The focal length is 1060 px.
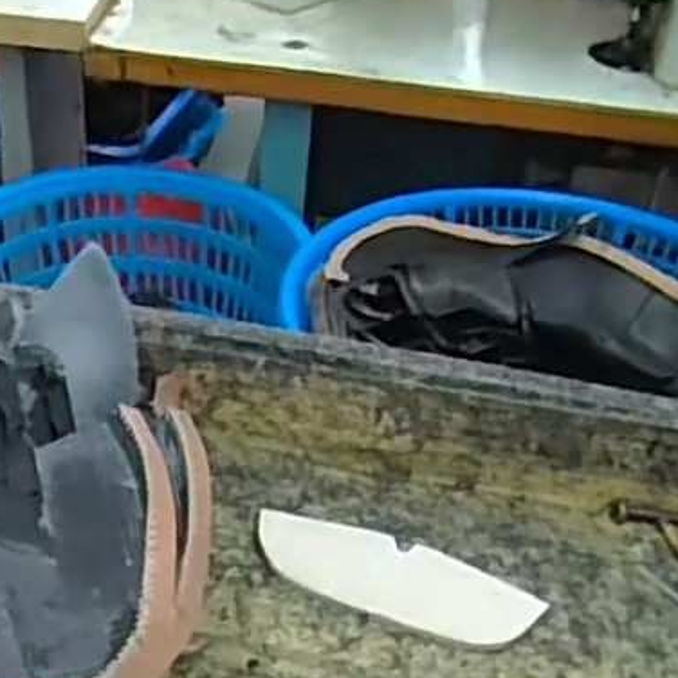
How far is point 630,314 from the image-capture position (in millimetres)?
894

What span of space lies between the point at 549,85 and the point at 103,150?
33.92 inches

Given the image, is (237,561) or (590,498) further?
(590,498)

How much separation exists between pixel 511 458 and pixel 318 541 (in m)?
0.134

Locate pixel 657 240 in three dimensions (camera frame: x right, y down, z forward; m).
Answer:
(0.334, -0.105, 1.181)

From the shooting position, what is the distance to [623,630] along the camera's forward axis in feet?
1.986

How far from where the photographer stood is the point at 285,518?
0.631 m

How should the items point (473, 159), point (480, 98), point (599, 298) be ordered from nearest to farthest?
1. point (599, 298)
2. point (480, 98)
3. point (473, 159)

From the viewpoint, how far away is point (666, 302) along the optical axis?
0.887m

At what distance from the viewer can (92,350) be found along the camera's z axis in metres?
0.643

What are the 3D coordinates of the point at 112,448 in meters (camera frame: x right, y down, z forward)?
(-0.122, 0.059, 0.557)

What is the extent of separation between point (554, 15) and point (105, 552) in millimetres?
1116

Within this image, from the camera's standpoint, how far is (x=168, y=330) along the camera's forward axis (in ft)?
2.136

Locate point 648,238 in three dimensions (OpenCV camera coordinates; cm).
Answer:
(32.7, -10.7, 118.8)

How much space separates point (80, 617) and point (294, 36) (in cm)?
95.1

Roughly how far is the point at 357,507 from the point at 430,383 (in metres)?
0.089

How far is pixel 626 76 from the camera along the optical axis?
1.246 metres

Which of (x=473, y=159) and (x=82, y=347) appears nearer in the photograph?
(x=82, y=347)

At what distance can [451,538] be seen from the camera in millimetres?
647

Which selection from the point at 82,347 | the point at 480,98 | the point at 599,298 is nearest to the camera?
the point at 82,347

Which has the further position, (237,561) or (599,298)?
(599,298)

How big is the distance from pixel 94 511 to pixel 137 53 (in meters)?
0.820

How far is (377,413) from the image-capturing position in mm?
663
